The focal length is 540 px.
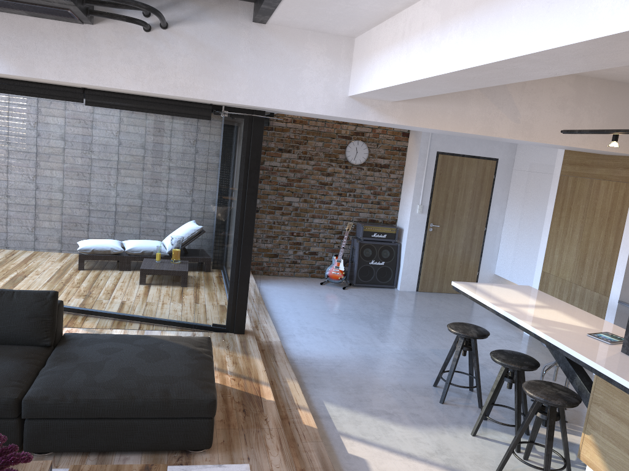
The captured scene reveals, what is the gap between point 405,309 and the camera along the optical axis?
728cm

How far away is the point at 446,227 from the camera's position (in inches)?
323

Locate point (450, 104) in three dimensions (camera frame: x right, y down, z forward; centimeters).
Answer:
(114, -117, 456)

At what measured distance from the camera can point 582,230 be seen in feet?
19.6

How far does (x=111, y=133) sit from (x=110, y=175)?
0.37m

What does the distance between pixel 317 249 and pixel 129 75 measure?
4.75 meters

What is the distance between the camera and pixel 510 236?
8213 mm

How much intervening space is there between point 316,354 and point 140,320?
1.71 metres

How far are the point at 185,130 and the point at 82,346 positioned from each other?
7.13 ft

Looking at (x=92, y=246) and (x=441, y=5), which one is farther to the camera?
(x=92, y=246)

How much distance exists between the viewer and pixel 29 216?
16.7 ft

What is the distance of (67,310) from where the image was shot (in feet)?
17.0

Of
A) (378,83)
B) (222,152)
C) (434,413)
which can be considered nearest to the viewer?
(378,83)

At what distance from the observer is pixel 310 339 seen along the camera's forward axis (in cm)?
574

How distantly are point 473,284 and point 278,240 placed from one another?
3729mm

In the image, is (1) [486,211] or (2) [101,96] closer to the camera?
(2) [101,96]

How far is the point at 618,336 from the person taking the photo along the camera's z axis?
3.86 m

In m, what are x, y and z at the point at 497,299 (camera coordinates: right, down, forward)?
(1.54, 0.47, 4.58)

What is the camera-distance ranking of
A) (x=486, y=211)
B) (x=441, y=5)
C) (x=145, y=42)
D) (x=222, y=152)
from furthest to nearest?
(x=486, y=211) → (x=222, y=152) → (x=145, y=42) → (x=441, y=5)

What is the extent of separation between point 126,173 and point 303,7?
2.35 metres

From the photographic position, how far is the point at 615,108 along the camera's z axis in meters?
4.90

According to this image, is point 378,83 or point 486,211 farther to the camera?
point 486,211

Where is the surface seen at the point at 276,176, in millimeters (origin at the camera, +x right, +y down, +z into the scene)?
(-562, -991, 7974)
